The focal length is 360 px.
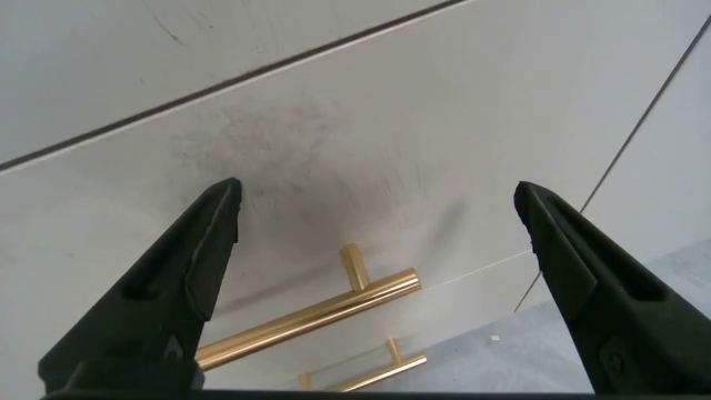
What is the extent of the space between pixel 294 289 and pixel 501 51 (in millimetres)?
155

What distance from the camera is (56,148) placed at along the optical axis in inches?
4.08

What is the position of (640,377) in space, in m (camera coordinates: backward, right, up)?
(-0.070, 0.056, -0.035)

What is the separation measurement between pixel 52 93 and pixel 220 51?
0.044 meters

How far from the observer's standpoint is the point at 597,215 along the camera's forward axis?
251mm

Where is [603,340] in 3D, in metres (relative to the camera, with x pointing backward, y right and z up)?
(-0.080, 0.056, -0.032)

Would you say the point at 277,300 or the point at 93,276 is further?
the point at 277,300

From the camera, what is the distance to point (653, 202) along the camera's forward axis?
263 millimetres

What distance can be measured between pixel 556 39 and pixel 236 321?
0.210 m

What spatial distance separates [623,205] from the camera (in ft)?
0.823

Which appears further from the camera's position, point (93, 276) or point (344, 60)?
point (93, 276)

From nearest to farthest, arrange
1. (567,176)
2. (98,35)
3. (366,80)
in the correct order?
1. (98,35)
2. (366,80)
3. (567,176)

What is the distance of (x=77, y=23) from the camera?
83 mm

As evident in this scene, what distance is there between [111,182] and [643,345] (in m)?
0.147

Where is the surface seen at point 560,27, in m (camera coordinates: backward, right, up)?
(-0.124, 0.071, 0.059)

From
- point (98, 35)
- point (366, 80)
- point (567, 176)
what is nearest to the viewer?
point (98, 35)

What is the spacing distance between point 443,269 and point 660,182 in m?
0.156

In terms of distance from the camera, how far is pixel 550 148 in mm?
175

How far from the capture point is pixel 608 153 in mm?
195

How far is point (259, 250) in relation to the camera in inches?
6.65

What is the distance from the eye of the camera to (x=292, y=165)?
13.6 cm

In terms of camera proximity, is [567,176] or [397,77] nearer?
[397,77]

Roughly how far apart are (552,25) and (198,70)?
115mm
